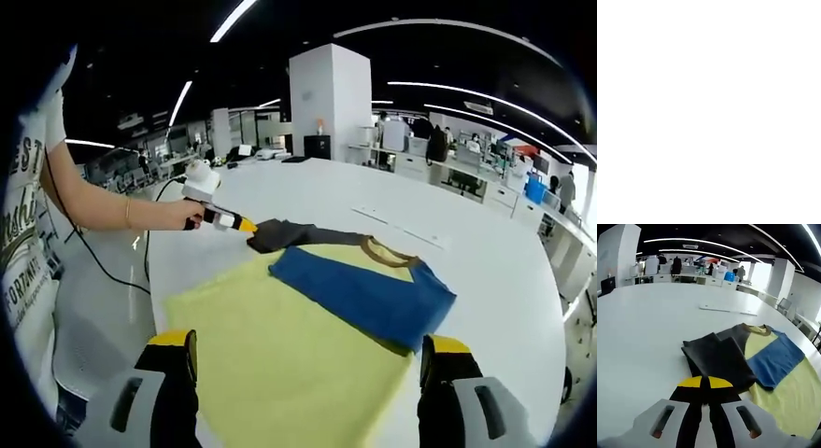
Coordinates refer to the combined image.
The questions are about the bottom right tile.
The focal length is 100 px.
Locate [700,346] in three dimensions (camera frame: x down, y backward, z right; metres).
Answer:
(0.020, -0.200, -0.017)

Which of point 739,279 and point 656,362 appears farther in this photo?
point 739,279

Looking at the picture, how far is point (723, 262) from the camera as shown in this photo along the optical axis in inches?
161.81

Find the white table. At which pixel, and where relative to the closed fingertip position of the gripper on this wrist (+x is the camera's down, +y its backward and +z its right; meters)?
(621, 345), offset (-0.027, -0.029, -0.184)

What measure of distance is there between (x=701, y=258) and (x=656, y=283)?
6343 millimetres

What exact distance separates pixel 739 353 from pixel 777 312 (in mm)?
747

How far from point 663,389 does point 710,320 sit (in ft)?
0.80

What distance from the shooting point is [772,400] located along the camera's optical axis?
12.5cm

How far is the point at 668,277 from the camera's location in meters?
1.69

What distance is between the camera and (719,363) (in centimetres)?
16.7

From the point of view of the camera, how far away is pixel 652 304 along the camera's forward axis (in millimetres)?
337

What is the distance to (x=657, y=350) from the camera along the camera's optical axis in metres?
0.17

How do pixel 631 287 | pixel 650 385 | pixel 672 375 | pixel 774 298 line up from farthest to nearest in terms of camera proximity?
pixel 774 298
pixel 631 287
pixel 672 375
pixel 650 385

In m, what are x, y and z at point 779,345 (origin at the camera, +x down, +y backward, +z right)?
(0.032, -0.268, 0.234)

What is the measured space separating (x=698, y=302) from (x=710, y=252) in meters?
7.03

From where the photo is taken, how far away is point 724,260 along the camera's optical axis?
5.32m

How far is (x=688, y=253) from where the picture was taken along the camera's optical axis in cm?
466.1

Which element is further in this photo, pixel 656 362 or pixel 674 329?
pixel 674 329
